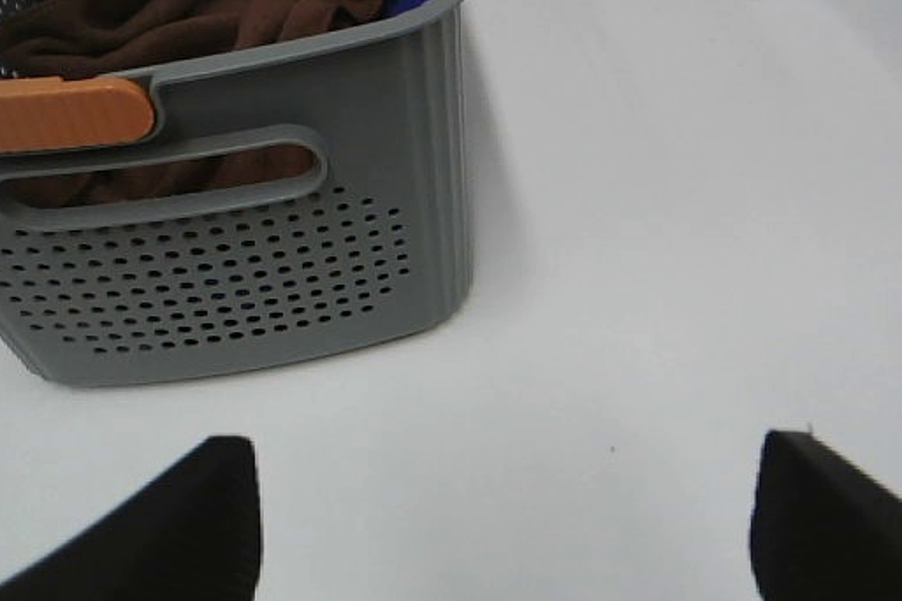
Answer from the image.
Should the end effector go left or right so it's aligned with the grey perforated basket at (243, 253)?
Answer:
left
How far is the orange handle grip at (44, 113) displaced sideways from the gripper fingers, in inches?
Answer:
5.8 left
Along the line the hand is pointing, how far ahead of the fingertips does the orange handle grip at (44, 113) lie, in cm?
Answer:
18.4
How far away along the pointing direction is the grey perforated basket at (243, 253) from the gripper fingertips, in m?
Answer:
0.243
